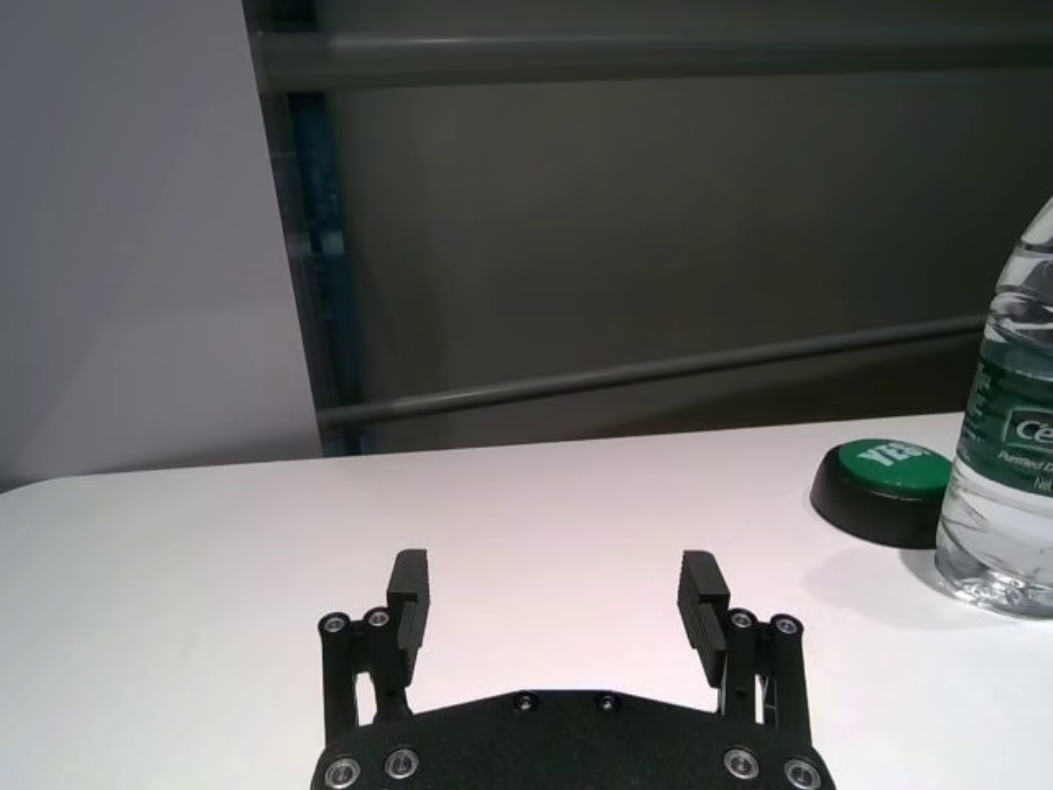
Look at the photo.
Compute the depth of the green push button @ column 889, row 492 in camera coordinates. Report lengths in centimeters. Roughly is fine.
From the lens, the green push button @ column 889, row 492 is about 35 centimeters away.
